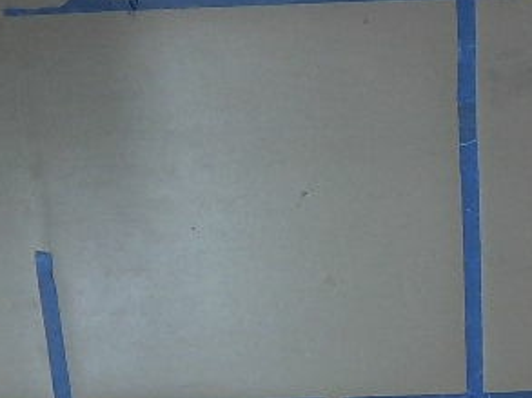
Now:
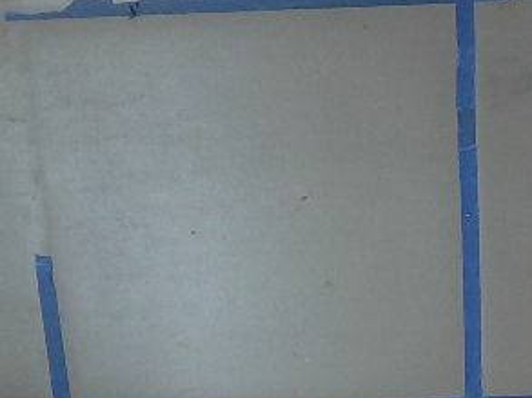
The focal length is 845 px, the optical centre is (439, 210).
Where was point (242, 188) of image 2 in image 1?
[242, 183]
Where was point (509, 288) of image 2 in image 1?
[510, 283]
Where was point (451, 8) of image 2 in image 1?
[451, 2]
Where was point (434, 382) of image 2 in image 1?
[435, 378]
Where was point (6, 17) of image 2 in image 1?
[5, 12]
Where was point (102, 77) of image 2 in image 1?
[101, 72]
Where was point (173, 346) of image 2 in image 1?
[173, 342]
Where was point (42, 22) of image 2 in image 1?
[41, 18]
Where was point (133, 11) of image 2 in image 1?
[132, 6]
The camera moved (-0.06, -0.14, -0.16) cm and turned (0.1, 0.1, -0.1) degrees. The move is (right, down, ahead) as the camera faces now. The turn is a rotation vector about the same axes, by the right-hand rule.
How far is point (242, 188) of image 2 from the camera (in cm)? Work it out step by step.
In image 1: (242, 183)
Lens distortion: small
Without the rotation = (242, 183) rotated by (-0.1, -0.1, 0.1) degrees = (241, 184)
Parallax in y = 184 - 188 = -4 px, too small to triangulate
Depth ≈ 48.1 cm
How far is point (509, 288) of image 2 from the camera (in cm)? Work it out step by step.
In image 1: (510, 283)
Lens distortion: small
Without the rotation = (510, 283) rotated by (-0.1, -0.1, 0.1) degrees = (508, 285)
Parallax in y = 285 - 288 = -3 px, too small to triangulate
Depth ≈ 49.3 cm
